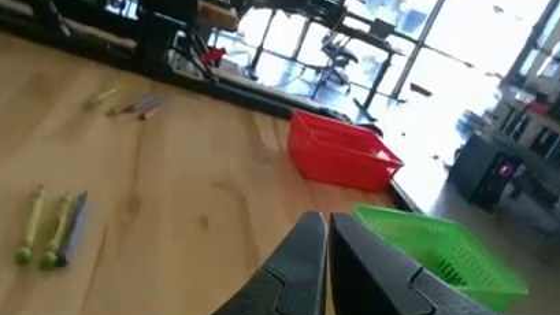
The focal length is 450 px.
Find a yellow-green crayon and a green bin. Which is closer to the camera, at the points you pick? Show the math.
Yellow-green crayon: pixel (26, 245), depth ~ 29.8 cm
Green bin: pixel (440, 244), depth ~ 49.2 cm
Comparison: 29.8 < 49.2
Closer to the camera: yellow-green crayon
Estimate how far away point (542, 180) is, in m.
3.209
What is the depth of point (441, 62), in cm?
441.0
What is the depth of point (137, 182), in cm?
42.6
